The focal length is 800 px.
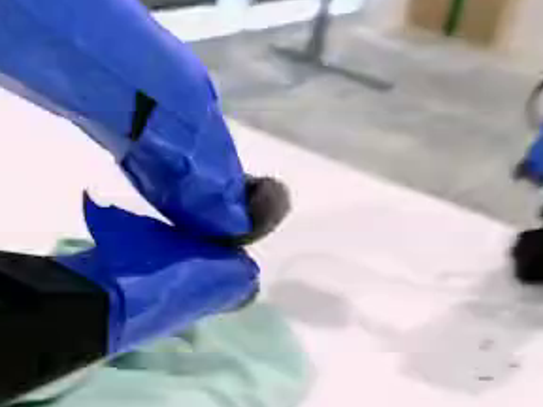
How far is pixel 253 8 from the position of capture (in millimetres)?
2924

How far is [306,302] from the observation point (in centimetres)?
33.9

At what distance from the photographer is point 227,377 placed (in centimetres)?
28.6

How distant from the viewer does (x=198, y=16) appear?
277.9 cm

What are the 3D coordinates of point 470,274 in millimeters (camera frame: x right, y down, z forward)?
(88, 35, 352)

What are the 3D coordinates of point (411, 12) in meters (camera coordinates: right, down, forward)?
(0.540, -0.796, 3.162)

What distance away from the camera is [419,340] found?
0.315 m

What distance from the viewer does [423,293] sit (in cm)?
34.1

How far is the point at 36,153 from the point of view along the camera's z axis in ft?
1.468

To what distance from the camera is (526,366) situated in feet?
0.984

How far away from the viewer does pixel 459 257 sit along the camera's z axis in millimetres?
364
